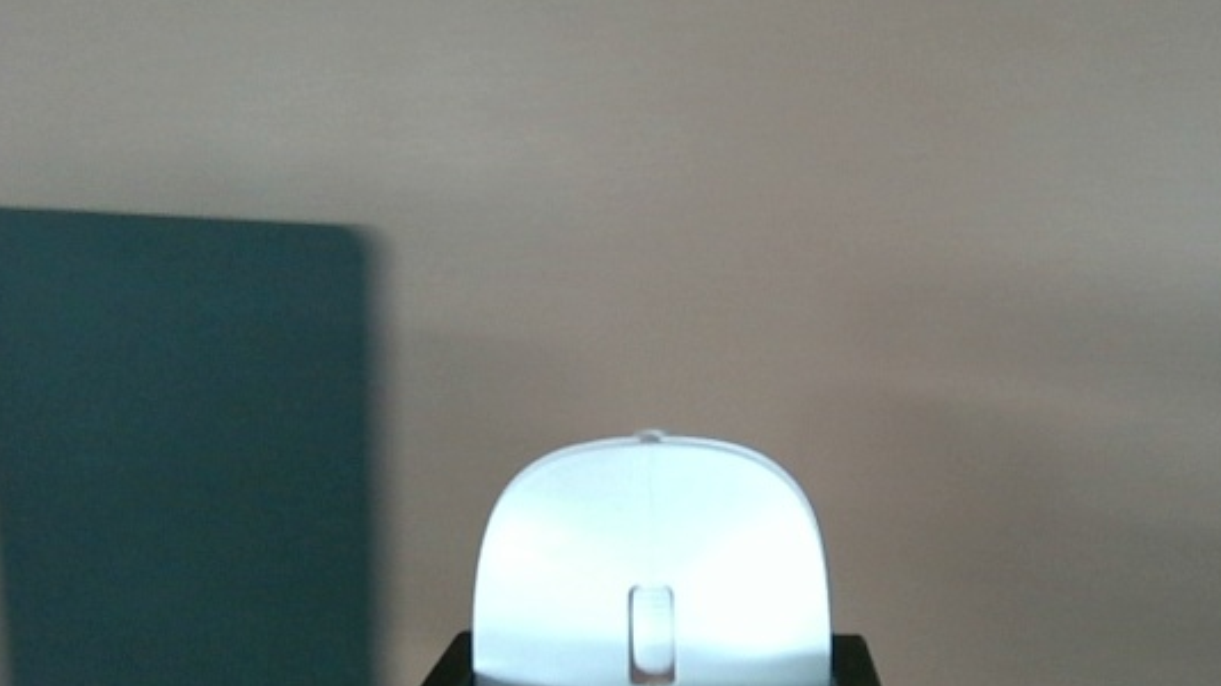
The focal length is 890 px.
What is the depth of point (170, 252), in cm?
30.6
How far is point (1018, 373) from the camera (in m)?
0.282
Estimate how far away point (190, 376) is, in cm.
31.2
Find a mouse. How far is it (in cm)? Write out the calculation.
Location: (652, 636)
Opposite edges: (476, 673), (831, 668)
Size in pixels = sqrt((831 - 476)**2 + (673 - 668)**2) = 355 px
Physical size ~ 5.7 cm
Distance from the camera = focal length * physical size / size in pixels = 890 * 5.7 / 355 = 14.3 cm
